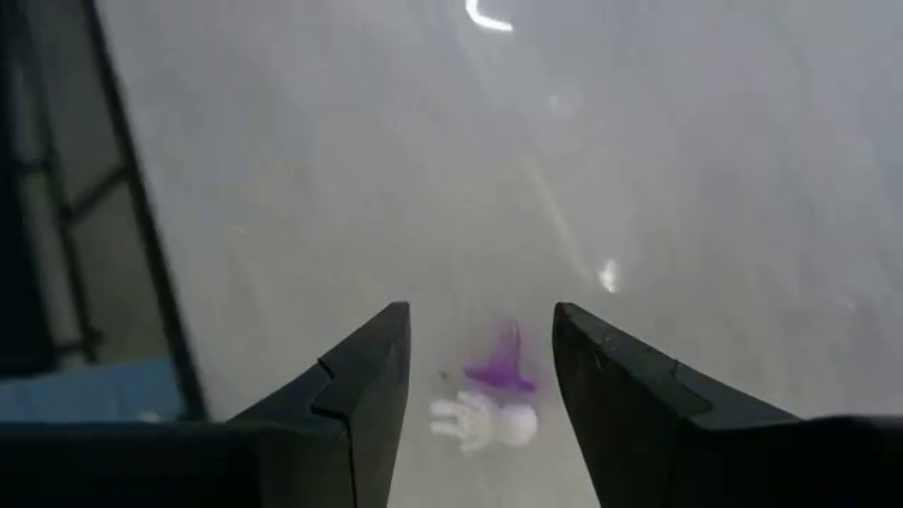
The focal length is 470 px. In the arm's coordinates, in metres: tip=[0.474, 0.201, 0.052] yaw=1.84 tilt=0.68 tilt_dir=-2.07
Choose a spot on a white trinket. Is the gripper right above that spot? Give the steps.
White trinket: pixel (487, 418)
Where the gripper would land: (551, 321)
Offset right in the image ≈ -0.018 m
Offset up in the image ≈ -0.030 m
Image right, in the arm's axes = (cos(yaw), sin(yaw)) = (cos(1.84), sin(1.84)) = (-0.266, 0.964)
Image up, in the arm's axes = (-sin(yaw), cos(yaw)) = (-0.964, -0.266)
Move = offset right · image right + offset up · image up = -0.018 · (-0.266, 0.964) + (-0.030) · (-0.964, -0.266) = (0.034, -0.009) m
New position = tip + move = (0.474, 0.201) + (0.034, -0.009) = (0.508, 0.192) m
Length of the move = √(0.034² + (-0.009)²) = 0.035 m
Lined up (within 0.02 m)? 0.035 ≥ 0.02, so no
